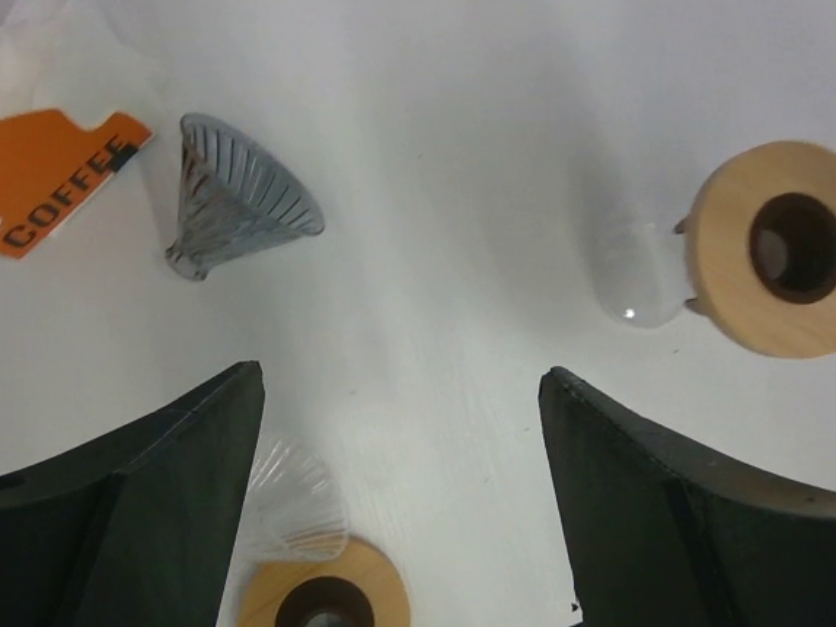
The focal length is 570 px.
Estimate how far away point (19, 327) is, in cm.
38.5
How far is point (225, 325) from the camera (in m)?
0.404
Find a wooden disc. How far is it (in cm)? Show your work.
Position in the image: (781, 299)
Endpoints: (769, 143), (769, 355)
Apparent size = 355 - 143 = 212 px
Actual size ~ 11.5 cm
Depth = focal length * actual size / apparent size = 570 * 11.5 / 212 = 30.9 cm
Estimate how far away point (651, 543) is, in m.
0.082
